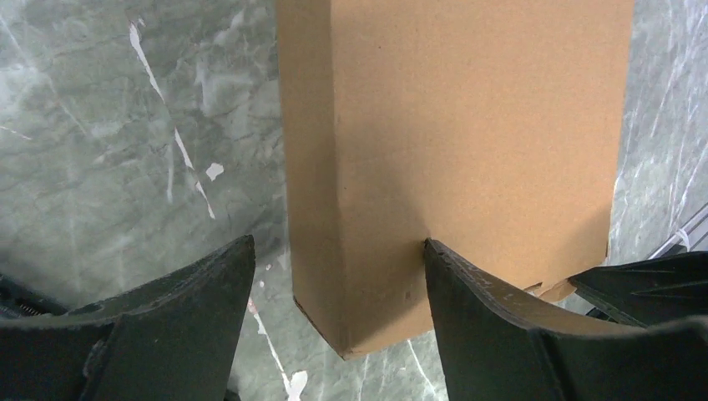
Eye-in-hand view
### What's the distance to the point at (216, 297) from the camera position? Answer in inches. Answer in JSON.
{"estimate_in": 4.2}

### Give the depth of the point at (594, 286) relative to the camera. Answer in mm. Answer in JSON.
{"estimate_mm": 239}

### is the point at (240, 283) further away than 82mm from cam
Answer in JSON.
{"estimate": true}

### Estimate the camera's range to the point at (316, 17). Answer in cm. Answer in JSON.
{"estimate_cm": 12.5}

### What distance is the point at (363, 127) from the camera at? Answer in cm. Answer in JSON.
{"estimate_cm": 12.7}

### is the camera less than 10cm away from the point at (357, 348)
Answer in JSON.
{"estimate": false}

